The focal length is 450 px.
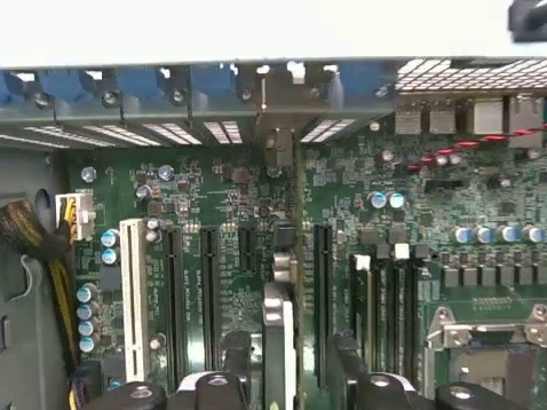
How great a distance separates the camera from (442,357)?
0.829 ft

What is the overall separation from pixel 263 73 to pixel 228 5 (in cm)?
4.2

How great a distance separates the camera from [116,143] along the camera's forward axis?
218mm

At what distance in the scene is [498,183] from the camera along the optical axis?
25.0 centimetres

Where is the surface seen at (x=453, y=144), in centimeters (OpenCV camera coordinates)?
(9.8, -3.3, 24.7)

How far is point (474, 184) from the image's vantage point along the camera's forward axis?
0.250 meters

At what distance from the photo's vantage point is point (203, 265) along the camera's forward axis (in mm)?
244

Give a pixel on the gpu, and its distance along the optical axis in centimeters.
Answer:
(278, 387), 17.3 centimeters

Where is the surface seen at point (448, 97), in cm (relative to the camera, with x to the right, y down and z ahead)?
(8.6, -5.3, 22.3)

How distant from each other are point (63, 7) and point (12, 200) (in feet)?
0.433

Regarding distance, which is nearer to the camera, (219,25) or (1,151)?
(219,25)

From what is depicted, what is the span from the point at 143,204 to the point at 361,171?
4.71 inches

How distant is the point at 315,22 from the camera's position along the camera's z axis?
0.095 m

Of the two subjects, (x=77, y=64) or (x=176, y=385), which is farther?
(x=176, y=385)

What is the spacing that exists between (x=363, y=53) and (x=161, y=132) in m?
0.099

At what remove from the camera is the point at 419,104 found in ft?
0.754

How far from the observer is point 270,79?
0.443 feet

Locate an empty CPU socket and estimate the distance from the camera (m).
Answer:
(496, 357), 0.253 m

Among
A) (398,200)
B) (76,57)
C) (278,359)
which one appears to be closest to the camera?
(76,57)
